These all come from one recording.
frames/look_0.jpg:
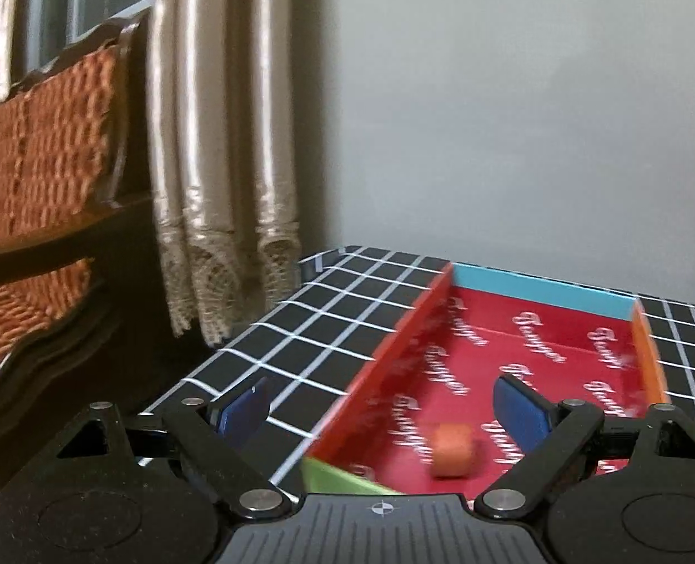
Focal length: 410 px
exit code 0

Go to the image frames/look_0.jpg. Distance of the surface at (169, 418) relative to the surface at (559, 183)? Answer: 49.4 cm
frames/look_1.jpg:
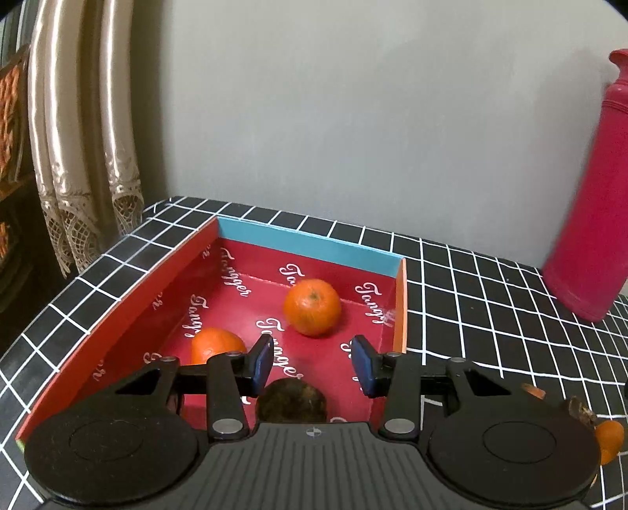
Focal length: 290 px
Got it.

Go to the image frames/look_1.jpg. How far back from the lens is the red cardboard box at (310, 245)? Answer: 24.4 cm
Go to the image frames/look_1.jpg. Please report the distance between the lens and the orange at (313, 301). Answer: 21.5 cm
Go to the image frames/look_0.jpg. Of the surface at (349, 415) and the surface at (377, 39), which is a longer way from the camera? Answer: The surface at (377, 39)
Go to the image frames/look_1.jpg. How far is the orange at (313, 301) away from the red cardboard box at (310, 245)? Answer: 5.2 cm
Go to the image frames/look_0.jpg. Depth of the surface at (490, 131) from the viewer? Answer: 47.0 cm
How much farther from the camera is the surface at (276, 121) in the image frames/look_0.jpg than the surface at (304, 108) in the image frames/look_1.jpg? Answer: 16.0 cm
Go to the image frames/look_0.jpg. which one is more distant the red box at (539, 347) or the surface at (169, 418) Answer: The red box at (539, 347)
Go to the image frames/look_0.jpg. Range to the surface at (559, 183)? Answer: 44.9 cm
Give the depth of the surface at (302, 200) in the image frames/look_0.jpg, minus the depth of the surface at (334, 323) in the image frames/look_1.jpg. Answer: 42.5 cm
